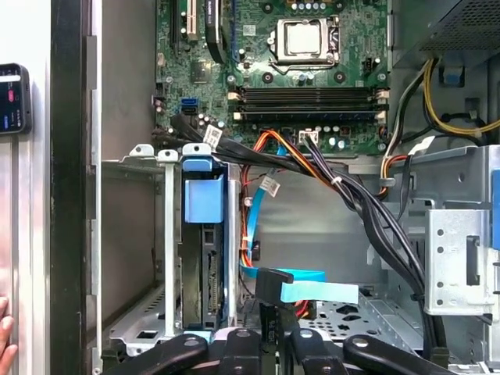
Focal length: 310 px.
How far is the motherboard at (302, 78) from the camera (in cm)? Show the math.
Real size ≈ 24.5 cm
Endpoints: (156, 78), (387, 78)
Size in the image = 387 − 156 = 231 px
Depth = focal length × real size / size in the image = 310 × 24.5 / 231 = 32.9 cm
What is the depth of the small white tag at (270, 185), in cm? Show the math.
Real size ≈ 1.9 cm
Endpoints: (262, 179), (277, 191)
Size in the image = √((277 − 262)² + (191 − 179)²) = 19 px
Depth = focal length × real size / size in the image = 310 × 1.9 / 19 = 31.0 cm
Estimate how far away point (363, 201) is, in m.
0.254
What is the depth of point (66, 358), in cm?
17.6
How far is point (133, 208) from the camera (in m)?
0.285
